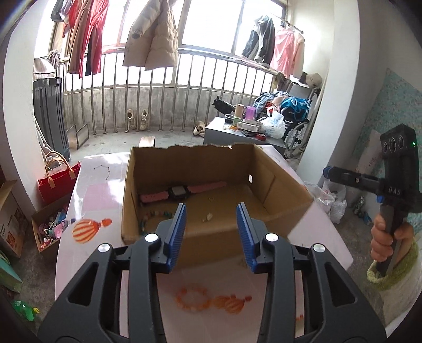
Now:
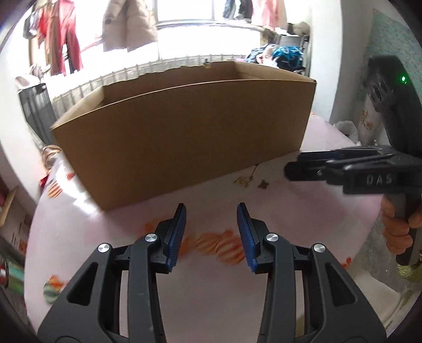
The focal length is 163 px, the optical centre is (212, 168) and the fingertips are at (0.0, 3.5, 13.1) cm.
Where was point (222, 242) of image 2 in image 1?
[229, 301]
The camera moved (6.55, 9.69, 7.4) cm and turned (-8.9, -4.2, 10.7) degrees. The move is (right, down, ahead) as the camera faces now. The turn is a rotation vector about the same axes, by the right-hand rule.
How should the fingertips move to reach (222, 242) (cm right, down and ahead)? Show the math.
Match in image 1: (229, 301)
Lens distortion: too large to triangulate
Depth by eye ~ 13.4 cm
Right of the camera ~ 0.9 cm
Down from the camera ~ 6.6 cm
From the fingertips = (right, down, depth) - fingertips = (0.9, 6.6, 13.4) - (0.0, 3.5, 13.1) = (0.9, 3.1, 0.3) cm
Between the fingers? no
